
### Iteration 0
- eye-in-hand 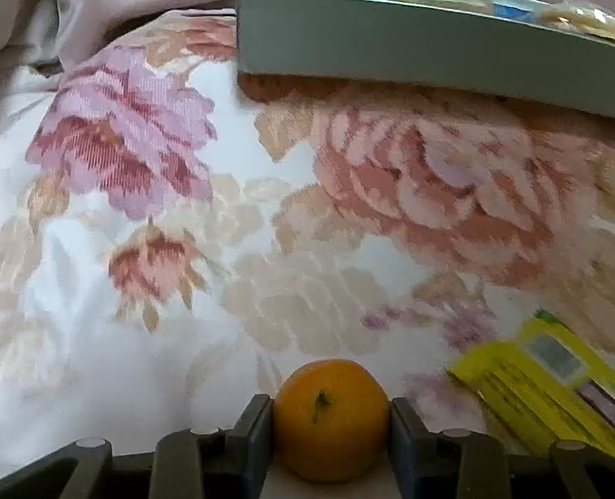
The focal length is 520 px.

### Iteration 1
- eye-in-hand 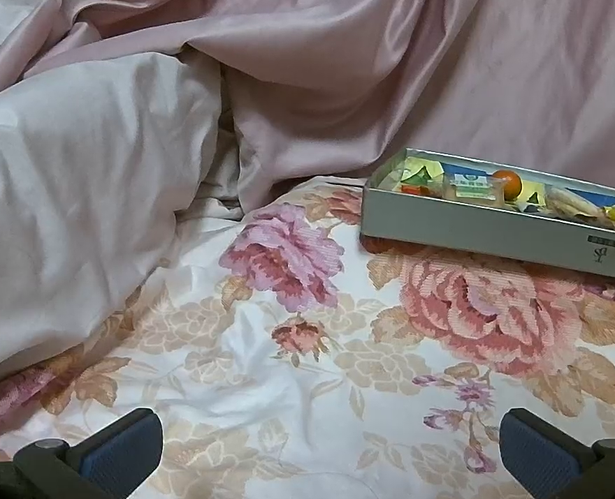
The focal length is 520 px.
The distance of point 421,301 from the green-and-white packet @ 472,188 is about 9.8 cm.
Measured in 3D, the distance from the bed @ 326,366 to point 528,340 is 15.9 cm.
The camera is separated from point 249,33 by 43.9 cm.
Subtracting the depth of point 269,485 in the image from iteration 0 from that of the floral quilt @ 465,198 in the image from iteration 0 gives 10.9 cm.
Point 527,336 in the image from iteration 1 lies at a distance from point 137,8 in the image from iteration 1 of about 51.1 cm.
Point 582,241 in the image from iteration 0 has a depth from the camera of 23.8 cm.
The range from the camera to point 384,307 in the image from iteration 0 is 20.5 cm.
